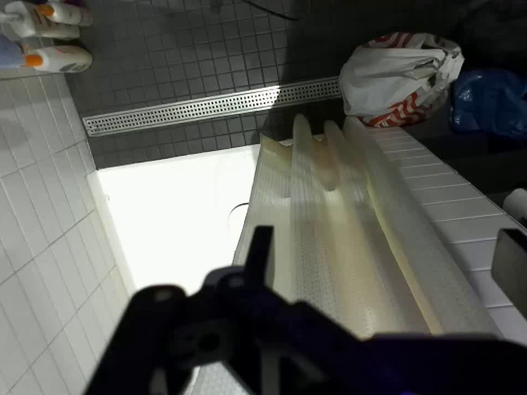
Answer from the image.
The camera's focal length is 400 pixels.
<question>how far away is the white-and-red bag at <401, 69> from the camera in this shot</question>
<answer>1210 mm, roughly.</answer>
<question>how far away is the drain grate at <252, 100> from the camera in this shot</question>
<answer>1445 mm, roughly.</answer>
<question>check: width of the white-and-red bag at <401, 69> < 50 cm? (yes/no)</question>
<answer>Yes</answer>
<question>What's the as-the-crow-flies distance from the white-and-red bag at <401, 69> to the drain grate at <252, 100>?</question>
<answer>537 mm or so.</answer>
